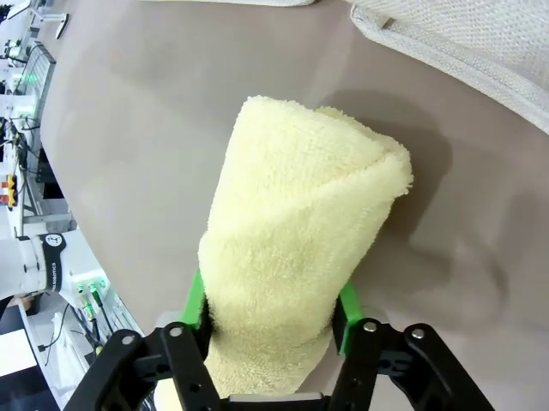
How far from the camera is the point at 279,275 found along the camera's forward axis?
0.116 meters

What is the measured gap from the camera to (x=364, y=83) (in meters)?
0.157

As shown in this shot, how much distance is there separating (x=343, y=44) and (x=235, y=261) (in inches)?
5.37

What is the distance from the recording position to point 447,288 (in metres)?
0.137

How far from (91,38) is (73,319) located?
0.747 m

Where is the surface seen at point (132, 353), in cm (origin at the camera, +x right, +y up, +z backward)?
(-4.8, -4.7, -8.9)

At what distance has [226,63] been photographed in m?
0.213

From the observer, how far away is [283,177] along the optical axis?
116 mm

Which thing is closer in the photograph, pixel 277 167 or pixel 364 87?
pixel 277 167

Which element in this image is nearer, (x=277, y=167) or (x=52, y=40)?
(x=277, y=167)

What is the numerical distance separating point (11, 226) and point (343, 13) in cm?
214.7

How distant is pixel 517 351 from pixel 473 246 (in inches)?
2.52

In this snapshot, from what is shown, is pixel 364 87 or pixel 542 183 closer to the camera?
pixel 542 183

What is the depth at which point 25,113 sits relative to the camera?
3.654 ft

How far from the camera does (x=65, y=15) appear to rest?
3.481 feet

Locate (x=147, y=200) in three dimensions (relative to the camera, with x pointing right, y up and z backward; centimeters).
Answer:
(-11.7, 1.0, -27.0)

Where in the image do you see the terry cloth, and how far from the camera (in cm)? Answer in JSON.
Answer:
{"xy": [300, 223], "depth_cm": 11.2}

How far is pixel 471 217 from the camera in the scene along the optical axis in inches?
5.11
